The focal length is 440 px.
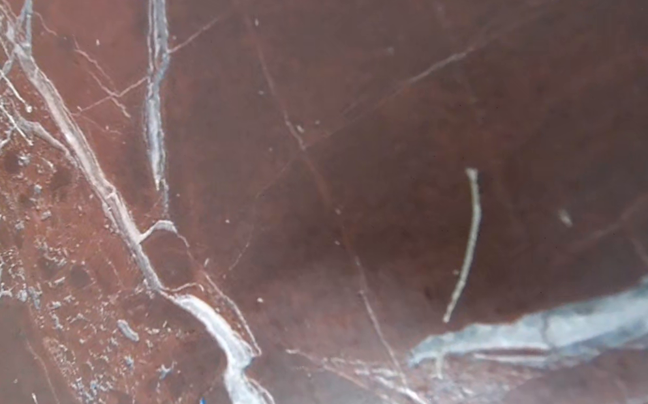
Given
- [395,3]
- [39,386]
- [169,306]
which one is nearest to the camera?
[395,3]

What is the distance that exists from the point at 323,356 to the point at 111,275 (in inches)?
3.11

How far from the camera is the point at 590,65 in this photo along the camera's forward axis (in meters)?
0.098

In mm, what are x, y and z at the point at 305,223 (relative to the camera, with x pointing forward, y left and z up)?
(120, 6, -5)

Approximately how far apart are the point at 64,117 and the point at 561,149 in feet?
0.469

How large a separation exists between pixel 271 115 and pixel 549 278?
7.0cm

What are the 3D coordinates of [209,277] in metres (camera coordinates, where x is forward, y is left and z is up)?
(0.133, 0.036, -0.022)

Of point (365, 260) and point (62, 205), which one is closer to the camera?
point (365, 260)

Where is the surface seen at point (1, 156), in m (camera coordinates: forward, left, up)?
(0.154, 0.132, 0.017)

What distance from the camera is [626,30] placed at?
3.75 inches

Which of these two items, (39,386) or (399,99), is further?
(39,386)

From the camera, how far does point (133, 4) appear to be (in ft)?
0.404

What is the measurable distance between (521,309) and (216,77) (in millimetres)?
89

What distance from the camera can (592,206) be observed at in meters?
0.102

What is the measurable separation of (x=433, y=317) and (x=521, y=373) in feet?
0.064

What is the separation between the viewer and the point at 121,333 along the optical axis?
15.0cm

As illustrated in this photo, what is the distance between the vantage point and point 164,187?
132 millimetres

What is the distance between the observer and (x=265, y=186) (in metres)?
0.122

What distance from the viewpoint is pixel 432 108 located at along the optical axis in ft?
0.349

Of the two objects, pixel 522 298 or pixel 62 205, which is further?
pixel 62 205

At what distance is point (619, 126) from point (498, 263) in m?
0.032

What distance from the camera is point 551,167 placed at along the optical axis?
0.103 metres

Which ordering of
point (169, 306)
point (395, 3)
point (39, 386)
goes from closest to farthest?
point (395, 3)
point (169, 306)
point (39, 386)
